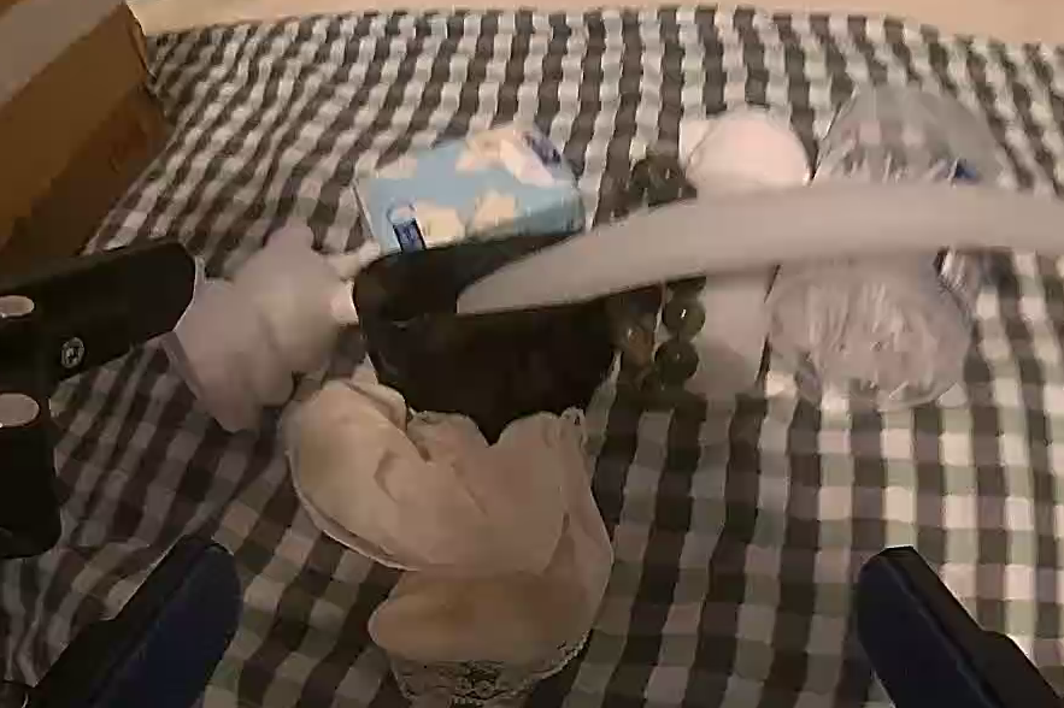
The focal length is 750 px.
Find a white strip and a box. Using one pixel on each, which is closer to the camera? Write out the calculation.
White strip: pixel (19, 42), depth: about 22.2 cm
Box: pixel (488, 183), depth: about 25.8 cm
Compare the depths: 22.2 < 25.8
Closer to the camera: white strip
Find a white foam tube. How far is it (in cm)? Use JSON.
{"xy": [829, 222], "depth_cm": 17.3}
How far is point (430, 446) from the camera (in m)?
0.17
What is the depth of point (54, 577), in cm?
18.2
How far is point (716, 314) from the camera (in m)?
0.20
